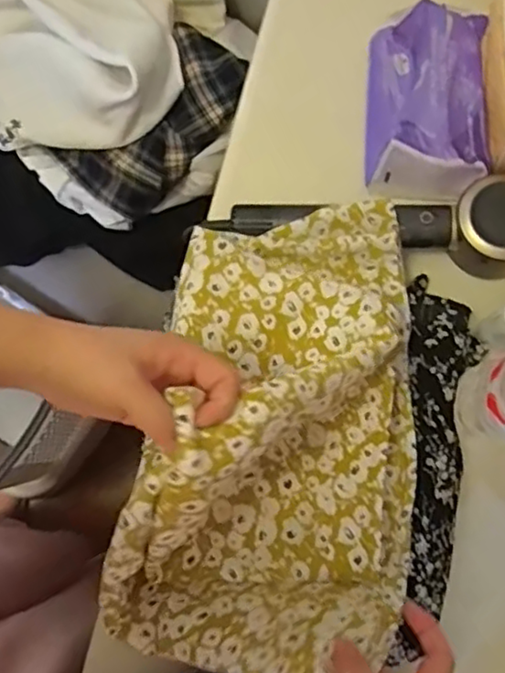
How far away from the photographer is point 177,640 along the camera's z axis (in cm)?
42.1

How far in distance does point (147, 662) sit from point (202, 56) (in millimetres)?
667

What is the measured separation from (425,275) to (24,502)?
0.928 m

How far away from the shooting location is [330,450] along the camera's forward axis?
489mm

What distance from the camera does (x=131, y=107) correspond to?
0.745 meters

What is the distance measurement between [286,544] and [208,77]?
0.552 metres

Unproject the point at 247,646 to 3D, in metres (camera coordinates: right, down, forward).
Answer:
(-0.003, 0.190, 0.396)

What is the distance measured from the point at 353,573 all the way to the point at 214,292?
0.232m

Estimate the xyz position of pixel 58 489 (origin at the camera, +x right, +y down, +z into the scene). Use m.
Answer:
(-0.360, 0.284, 1.213)

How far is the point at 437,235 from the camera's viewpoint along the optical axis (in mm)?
542

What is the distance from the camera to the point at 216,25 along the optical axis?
845mm

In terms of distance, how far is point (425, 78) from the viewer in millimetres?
525

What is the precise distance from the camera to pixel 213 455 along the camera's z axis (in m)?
0.365

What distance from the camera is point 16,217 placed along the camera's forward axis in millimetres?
899

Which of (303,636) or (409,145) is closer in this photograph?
(303,636)

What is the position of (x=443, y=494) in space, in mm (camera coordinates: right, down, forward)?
(147, 122, 493)

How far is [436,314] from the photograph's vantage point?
0.524 metres

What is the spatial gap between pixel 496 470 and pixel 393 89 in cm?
35.0

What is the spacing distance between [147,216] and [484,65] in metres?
0.465

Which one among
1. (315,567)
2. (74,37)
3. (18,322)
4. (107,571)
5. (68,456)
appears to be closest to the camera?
(18,322)

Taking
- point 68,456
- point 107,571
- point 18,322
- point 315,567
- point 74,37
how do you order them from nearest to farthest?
point 18,322 → point 107,571 → point 315,567 → point 74,37 → point 68,456

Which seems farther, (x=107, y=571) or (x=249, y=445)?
(x=107, y=571)

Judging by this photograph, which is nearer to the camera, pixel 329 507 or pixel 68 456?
pixel 329 507
